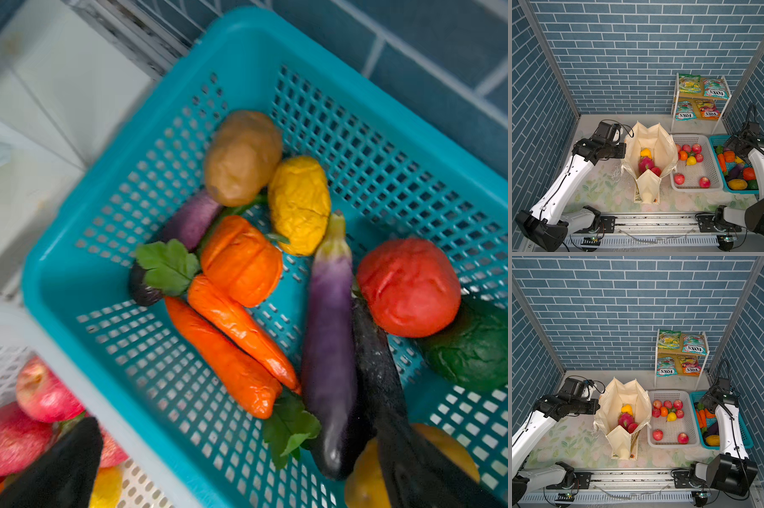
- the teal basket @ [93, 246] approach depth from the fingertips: 15.0 centimetres
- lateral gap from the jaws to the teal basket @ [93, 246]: Left 11.0 centimetres
